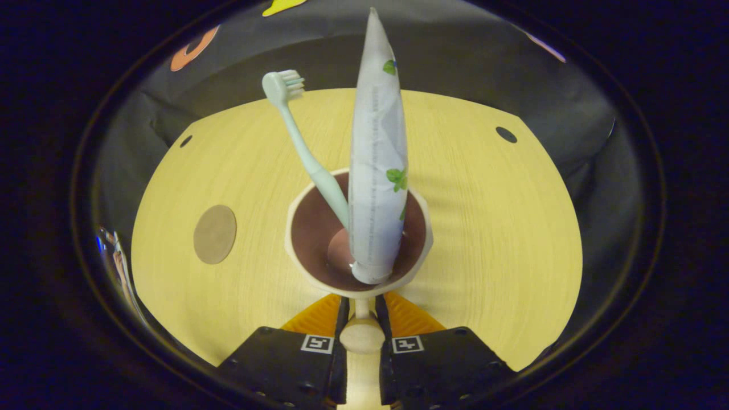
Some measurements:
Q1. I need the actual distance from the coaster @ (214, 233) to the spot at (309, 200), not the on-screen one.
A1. approx. 7.9 in

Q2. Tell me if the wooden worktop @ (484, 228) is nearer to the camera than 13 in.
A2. yes

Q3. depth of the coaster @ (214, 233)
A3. approx. 7.3 in

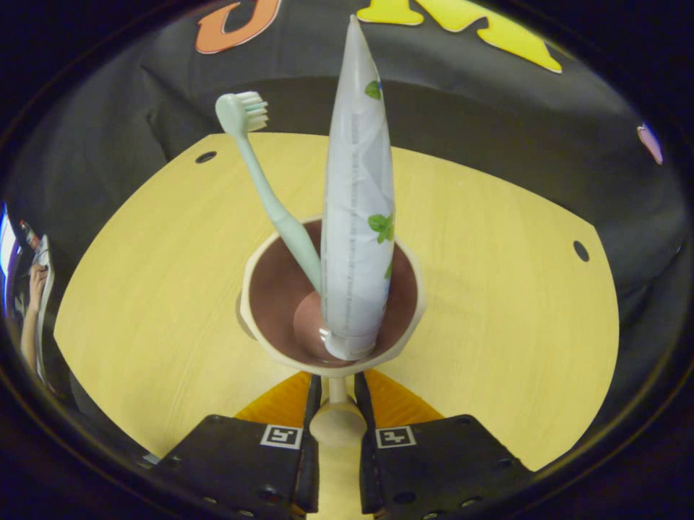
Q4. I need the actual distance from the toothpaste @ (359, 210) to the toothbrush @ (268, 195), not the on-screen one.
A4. approx. 1.7 in

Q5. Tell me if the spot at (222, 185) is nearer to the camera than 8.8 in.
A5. no

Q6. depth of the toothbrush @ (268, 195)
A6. approx. 3.5 in

